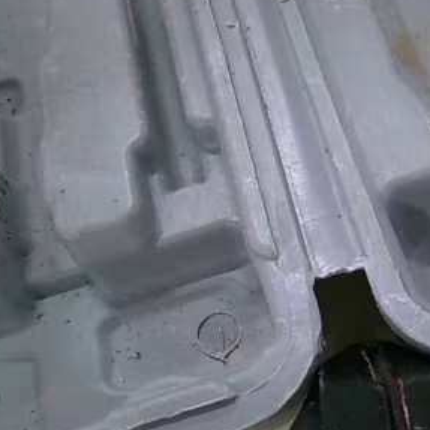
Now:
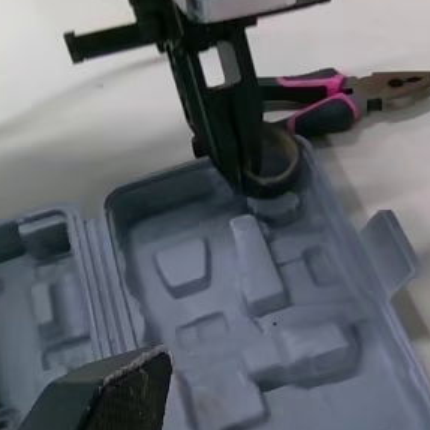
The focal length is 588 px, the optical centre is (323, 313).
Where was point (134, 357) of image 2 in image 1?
on the gripper
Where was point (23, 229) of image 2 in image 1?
out of view
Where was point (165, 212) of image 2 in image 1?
out of view
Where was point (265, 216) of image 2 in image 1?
out of view
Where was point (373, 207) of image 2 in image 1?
out of view
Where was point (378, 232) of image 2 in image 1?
out of view
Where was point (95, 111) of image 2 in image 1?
out of view
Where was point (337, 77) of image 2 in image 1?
out of view
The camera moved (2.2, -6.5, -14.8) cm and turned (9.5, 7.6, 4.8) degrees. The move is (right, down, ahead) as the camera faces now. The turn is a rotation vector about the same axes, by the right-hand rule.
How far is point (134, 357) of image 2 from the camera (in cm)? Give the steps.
Same point in image 1: it moves with the camera, so can't triangulate
Estimated depth ≈ 9.1 cm
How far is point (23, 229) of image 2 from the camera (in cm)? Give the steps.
Same point in image 1: out of view, so can't triangulate
Estimated depth ≈ 30.5 cm
